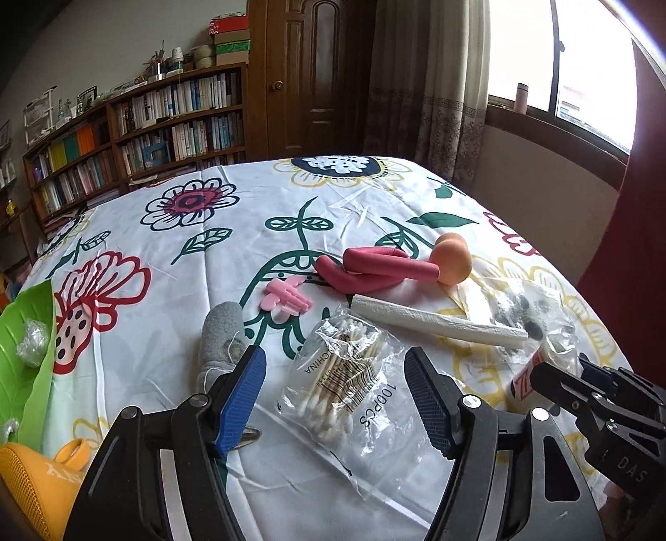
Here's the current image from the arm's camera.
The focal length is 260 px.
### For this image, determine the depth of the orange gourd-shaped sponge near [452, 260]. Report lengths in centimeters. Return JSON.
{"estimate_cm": 19.3}

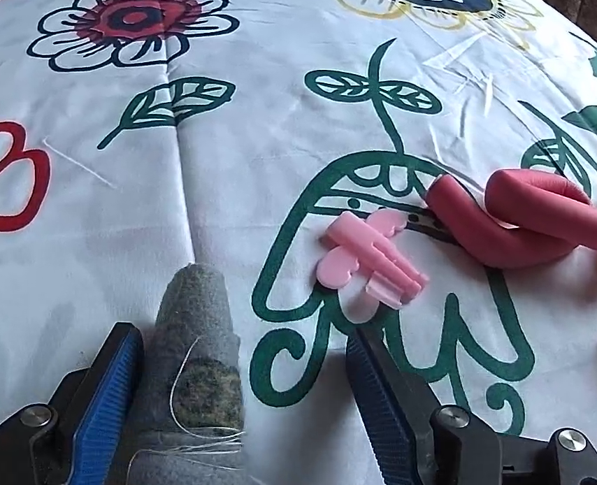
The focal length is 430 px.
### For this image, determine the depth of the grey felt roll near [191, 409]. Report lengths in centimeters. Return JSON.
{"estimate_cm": 9.5}

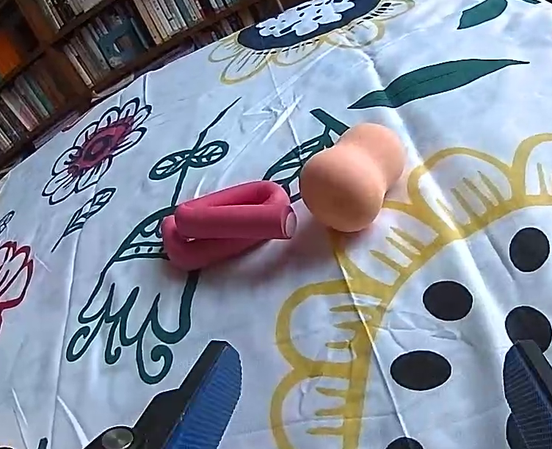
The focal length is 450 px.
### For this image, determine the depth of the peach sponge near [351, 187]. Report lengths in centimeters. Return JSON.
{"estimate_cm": 18.4}

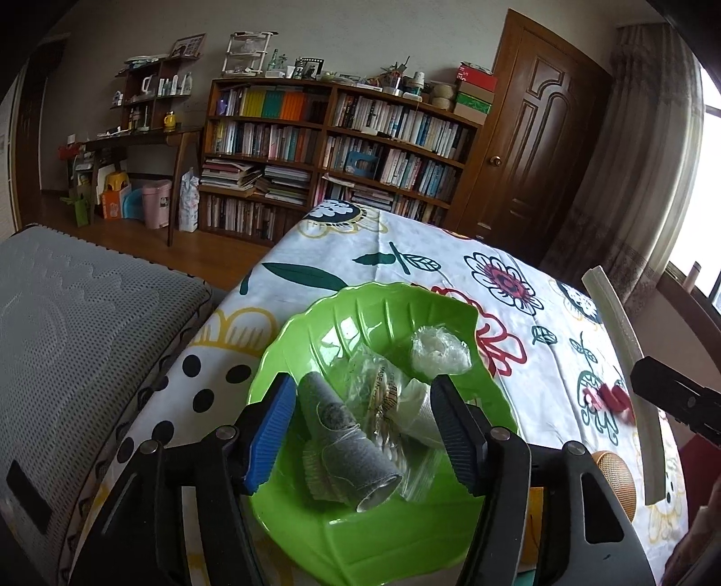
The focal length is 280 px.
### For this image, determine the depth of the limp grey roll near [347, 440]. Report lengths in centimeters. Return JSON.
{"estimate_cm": 13.9}

